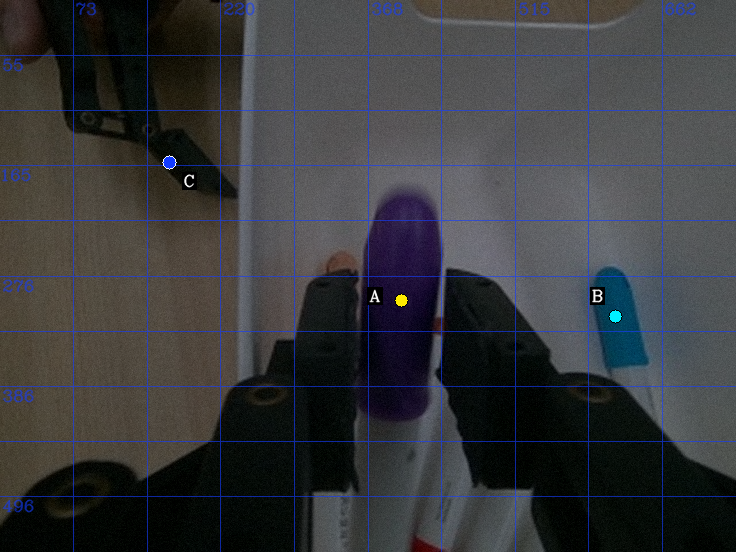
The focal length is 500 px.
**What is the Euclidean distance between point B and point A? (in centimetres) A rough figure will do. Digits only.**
17

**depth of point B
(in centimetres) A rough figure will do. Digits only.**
23

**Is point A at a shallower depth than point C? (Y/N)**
Y.

